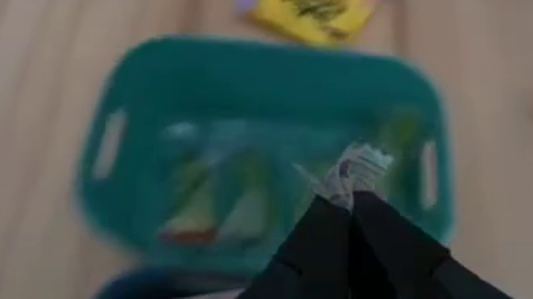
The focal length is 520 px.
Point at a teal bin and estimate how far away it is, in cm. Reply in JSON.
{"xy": [208, 96], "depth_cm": 27.4}
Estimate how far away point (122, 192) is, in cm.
23.6
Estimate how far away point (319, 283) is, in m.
0.067
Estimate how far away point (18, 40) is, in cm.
31.9
